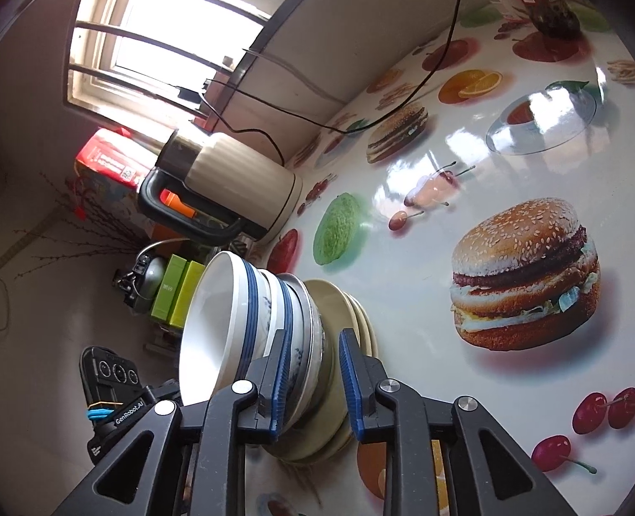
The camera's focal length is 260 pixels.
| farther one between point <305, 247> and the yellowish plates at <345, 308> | point <305, 247> |
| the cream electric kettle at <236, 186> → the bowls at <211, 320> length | 243 mm |
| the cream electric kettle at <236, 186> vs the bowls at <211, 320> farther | the cream electric kettle |
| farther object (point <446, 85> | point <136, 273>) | point <136, 273> |
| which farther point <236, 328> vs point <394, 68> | point <394, 68> |
